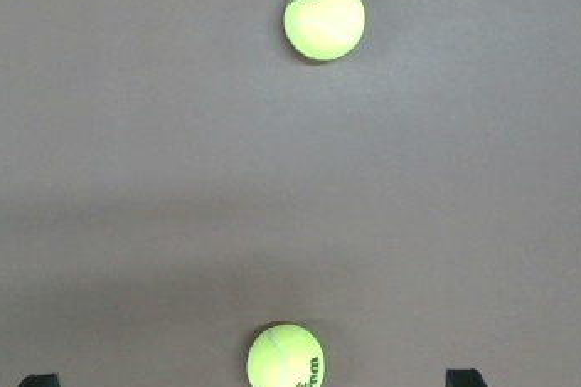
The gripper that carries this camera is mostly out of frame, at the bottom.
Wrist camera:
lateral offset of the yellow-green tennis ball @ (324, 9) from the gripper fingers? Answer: right 36 millimeters
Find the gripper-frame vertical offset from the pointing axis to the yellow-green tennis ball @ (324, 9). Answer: up 126 millimeters
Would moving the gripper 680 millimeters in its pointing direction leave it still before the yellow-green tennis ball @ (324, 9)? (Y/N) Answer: N
